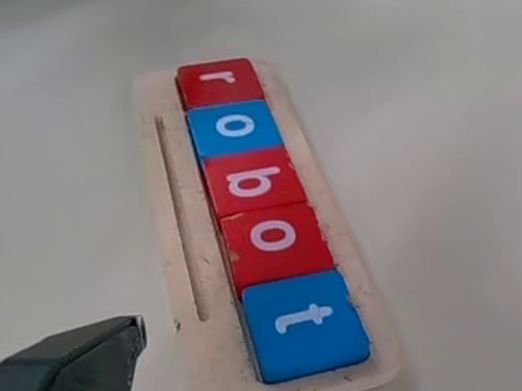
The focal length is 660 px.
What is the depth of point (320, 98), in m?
0.286
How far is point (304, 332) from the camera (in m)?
0.190
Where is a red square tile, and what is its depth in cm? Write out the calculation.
Location: (274, 242)
Endpoints: (229, 256), (320, 231)
Apparent size = √((320 − 229)² + (256 − 231)²) = 94 px
Real size ≈ 3.1 cm
Depth = focal length × real size / apparent size = 660 × 3.1 / 94 = 21.8 cm
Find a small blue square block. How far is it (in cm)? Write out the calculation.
Location: (304, 323)
Endpoints: (250, 338), (356, 311)
Apparent size = √((356 − 250)² + (338 − 311)²) = 109 px
Real size ≈ 3.2 cm
Depth = focal length × real size / apparent size = 660 × 3.2 / 109 = 19.4 cm
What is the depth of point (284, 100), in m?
0.283
